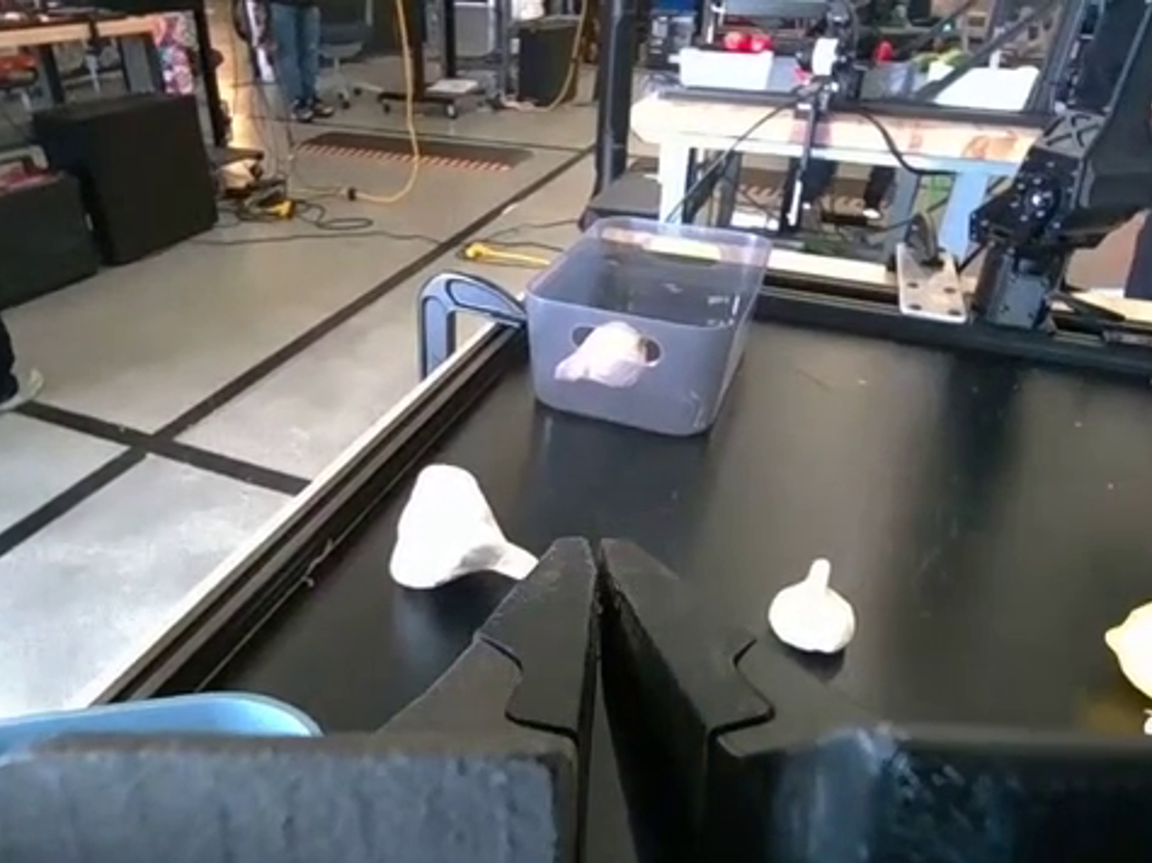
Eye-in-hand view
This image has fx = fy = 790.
Would you say the garlic bulb at (811, 619) is wider than 0.7 inches? Answer in JSON.
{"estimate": true}
Give the horizontal direction the garlic bulb at (811, 619) has to move in to be centred in the image. Answer in JSON.
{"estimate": "left"}
